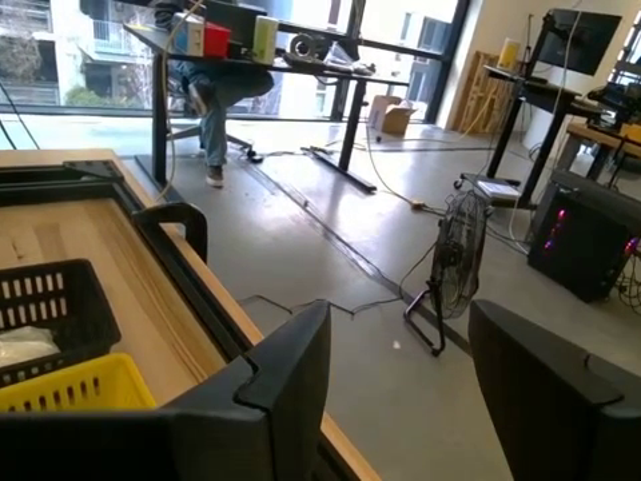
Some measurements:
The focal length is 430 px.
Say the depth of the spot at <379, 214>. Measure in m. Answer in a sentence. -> The spot at <379, 214> has a depth from the camera of 2.83 meters.
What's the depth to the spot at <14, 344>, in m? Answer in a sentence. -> The distance between the lens and the spot at <14, 344> is 0.31 meters.
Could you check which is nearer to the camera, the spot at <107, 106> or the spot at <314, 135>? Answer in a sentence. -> Comparing the spot at <107, 106> with the spot at <314, 135>, the nearer to the camera is the spot at <107, 106>.
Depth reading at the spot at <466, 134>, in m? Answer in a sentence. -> Along the camera's viewing axis, the spot at <466, 134> is 5.37 meters out.
